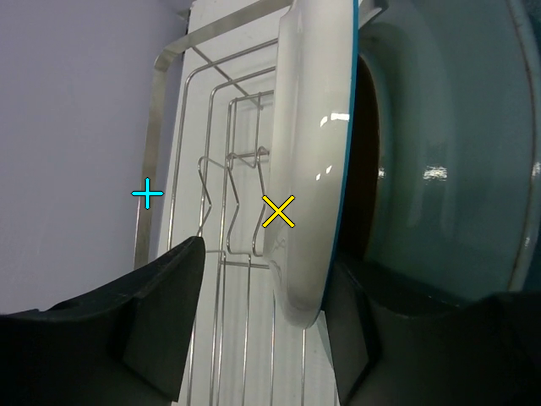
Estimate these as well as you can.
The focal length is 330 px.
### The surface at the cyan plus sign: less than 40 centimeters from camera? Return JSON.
{"answer": true}

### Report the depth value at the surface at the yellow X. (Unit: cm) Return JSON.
{"answer_cm": 11.9}

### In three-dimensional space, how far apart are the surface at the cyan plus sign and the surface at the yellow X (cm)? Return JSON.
{"answer_cm": 19.2}

